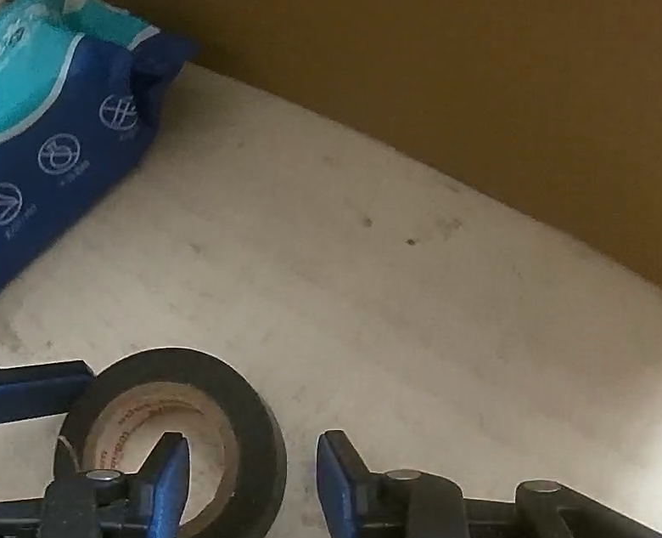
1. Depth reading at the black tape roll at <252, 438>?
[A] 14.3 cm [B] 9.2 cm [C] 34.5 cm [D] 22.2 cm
A
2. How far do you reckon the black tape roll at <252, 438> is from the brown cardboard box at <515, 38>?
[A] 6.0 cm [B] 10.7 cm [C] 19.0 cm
B
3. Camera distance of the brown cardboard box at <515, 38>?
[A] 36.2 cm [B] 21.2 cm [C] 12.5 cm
C
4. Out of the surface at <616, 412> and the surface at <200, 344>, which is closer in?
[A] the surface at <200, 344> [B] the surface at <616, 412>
B
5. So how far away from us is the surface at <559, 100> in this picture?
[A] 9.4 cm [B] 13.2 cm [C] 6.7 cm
B
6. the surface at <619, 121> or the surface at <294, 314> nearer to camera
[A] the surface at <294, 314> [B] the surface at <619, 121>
B
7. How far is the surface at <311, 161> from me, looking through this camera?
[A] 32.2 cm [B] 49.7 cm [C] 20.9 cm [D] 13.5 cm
C
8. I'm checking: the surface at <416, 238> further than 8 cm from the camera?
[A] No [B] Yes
B
